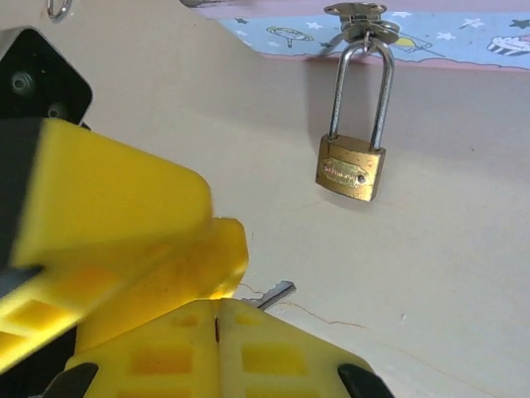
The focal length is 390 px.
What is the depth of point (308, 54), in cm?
21.1
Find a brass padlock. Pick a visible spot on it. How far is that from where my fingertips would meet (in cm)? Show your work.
Where the fingertips would meet: at (218, 321), depth ≈ 9.4 cm
Brass padlock: at (349, 161), depth ≈ 18.2 cm
Ahead = object depth − fingertip depth = 18.2 − 9.4 = 8.8 cm
Right of the fingertips ≈ 6.3 cm
Down from the fingertips ≈ -4.3 cm
Distance = √(ahead² + right² + down²) = √(8.8² + 6.3² + (-4.3)²) = 11.6 cm
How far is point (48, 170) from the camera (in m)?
0.07
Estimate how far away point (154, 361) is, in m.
0.07
